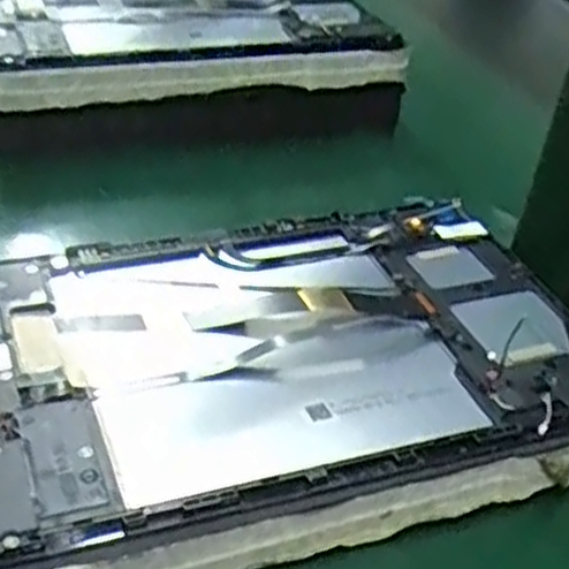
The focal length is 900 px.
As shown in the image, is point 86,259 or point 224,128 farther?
point 224,128

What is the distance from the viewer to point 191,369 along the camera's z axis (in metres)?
0.324

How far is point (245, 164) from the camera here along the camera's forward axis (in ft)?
1.820

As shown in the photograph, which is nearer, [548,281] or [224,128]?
[548,281]

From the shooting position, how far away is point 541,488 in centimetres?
32.0

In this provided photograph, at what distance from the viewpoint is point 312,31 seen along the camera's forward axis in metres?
0.553

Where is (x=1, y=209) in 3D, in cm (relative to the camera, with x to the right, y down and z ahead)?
(-15.4, -4.1, 48.4)

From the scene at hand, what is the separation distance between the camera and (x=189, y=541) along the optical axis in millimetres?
266

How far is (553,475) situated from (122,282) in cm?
18.0

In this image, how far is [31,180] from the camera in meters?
0.491

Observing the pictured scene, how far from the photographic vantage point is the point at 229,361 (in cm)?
33.0

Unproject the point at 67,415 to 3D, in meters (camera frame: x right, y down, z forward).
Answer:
(-0.073, 0.044, 0.297)

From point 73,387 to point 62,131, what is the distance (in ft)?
0.744

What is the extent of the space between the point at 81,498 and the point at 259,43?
1.100 ft

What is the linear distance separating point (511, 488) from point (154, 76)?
0.304 m

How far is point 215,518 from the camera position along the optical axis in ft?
0.887

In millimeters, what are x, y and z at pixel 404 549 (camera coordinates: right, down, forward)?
(40, 88, 298)

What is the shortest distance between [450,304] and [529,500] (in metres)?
0.085

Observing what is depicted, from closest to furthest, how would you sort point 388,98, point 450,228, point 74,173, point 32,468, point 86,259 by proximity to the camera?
point 32,468, point 86,259, point 450,228, point 74,173, point 388,98

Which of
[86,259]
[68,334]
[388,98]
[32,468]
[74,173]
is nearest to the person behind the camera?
[32,468]

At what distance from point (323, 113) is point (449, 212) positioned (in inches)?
6.38

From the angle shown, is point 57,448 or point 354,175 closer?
point 57,448

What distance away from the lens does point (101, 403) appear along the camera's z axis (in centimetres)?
30.4
